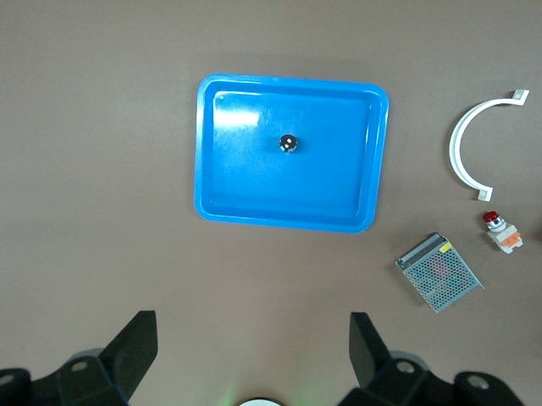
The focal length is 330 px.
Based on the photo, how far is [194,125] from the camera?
0.61m

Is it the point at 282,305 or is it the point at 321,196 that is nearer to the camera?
the point at 321,196

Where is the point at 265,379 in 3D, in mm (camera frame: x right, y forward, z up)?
(-18, 712, -377)

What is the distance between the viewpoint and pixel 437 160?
0.60 metres

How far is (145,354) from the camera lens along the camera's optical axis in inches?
5.46

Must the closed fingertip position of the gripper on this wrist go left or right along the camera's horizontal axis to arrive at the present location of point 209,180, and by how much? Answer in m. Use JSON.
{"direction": "left", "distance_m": 0.112}

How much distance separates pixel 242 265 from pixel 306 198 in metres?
0.19

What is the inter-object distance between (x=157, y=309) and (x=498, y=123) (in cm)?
75.4

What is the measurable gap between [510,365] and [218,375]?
61.6 centimetres

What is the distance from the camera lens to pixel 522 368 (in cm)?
67.7

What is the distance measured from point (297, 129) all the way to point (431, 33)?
28.2 centimetres

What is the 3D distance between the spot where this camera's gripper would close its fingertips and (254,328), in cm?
56.0

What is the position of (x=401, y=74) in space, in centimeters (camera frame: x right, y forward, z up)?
(22.7, 57.8, 23.4)

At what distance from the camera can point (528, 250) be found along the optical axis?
2.063 feet

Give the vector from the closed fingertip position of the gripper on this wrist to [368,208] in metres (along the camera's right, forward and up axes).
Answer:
(0.184, 0.436, 0.059)

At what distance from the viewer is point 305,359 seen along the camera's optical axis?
69.7 cm

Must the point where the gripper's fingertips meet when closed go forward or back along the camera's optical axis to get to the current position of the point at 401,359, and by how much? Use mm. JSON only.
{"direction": "back", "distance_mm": 53}

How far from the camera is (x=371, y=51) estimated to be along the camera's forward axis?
573 millimetres

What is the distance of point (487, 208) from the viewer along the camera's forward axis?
0.62m

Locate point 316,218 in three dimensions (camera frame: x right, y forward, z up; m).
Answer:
(0.081, 0.623, -0.023)

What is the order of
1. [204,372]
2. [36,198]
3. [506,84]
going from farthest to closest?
[204,372]
[36,198]
[506,84]

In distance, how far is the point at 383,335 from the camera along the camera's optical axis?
2.224 feet

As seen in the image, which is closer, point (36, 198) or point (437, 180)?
point (437, 180)

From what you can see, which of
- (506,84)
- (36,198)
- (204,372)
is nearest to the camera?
(506,84)

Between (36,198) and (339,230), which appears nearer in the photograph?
(339,230)

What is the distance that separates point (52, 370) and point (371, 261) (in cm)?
74.4

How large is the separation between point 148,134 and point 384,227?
486 millimetres
